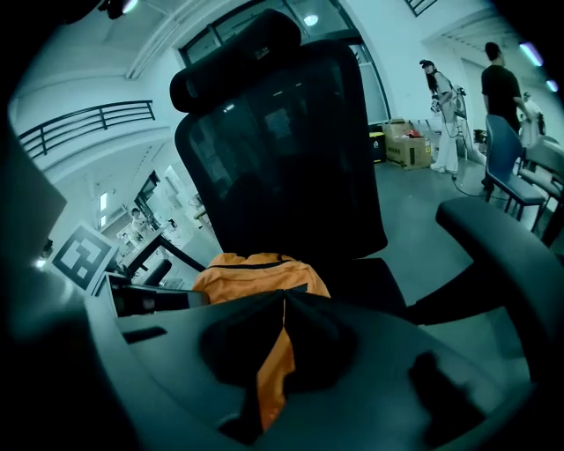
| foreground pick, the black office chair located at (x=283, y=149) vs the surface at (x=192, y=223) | The black office chair located at (x=283, y=149). |
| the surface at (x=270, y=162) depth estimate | 270 mm. |
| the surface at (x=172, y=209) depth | 3015 mm. |
